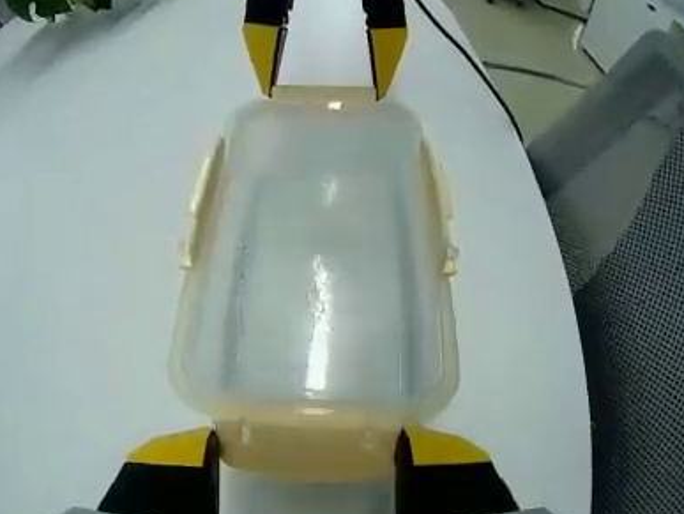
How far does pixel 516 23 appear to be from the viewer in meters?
2.177

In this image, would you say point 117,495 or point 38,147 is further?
point 38,147

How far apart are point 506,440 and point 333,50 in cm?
39.2

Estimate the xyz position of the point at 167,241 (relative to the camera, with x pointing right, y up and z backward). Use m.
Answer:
(-0.120, 0.011, -0.237)

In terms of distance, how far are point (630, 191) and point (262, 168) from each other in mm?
266

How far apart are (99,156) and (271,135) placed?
0.184 m

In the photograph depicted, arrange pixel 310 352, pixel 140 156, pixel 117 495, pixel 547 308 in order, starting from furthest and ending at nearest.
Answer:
pixel 140 156, pixel 547 308, pixel 310 352, pixel 117 495

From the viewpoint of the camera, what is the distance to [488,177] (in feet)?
0.906

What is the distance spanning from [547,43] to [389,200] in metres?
2.794

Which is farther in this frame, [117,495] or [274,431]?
[274,431]

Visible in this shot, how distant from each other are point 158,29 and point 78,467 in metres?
0.529

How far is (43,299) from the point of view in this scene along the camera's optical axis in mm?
209

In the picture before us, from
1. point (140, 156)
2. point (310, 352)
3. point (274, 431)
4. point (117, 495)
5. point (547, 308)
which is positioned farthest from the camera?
point (140, 156)

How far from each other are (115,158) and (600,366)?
1.405ft

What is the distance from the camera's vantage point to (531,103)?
1.653 m

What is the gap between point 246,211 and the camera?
0.687 feet

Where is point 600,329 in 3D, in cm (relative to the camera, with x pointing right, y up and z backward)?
(19.5, -5.4, -22.9)

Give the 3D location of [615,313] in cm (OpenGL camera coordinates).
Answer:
(20.2, -4.1, -21.8)

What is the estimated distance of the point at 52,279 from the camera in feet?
0.711

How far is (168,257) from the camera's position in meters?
0.230

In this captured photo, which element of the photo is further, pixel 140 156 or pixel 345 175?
pixel 140 156

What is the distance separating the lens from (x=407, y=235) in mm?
213

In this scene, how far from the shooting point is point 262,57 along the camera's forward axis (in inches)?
7.53
